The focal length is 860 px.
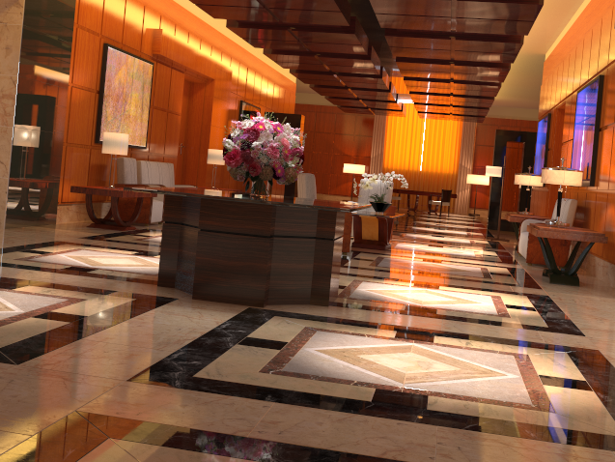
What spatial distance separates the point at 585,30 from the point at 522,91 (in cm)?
1393

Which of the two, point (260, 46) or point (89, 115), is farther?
point (260, 46)

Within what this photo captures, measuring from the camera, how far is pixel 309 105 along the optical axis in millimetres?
33730

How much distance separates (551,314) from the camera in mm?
7032

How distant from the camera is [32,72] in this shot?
1006 cm

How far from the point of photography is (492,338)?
5.62m

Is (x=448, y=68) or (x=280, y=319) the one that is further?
(x=448, y=68)

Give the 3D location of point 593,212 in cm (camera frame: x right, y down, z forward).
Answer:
(368, -25, 1117)

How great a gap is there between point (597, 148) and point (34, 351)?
8.91 m

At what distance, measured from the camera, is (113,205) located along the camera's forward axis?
10933mm

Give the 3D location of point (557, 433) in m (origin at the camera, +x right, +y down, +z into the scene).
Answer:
(1.00, 0.81, 3.54)

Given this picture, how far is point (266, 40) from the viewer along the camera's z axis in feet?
49.5

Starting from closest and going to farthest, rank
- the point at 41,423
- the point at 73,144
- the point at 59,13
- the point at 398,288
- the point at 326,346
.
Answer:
1. the point at 41,423
2. the point at 326,346
3. the point at 398,288
4. the point at 59,13
5. the point at 73,144

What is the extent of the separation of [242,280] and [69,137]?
6288 mm

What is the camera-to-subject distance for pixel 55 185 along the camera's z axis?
36.2 ft

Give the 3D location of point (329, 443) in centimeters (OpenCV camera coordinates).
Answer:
(8, 75, 311)

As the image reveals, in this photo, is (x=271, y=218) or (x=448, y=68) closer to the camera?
(x=271, y=218)

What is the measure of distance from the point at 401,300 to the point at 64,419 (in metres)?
4.30

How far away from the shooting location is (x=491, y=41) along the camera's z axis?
13.4 meters

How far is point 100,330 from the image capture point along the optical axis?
4.69m

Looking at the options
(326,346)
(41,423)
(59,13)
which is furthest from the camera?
(59,13)

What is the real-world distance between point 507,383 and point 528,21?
8.29 metres

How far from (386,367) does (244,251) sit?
72.0 inches
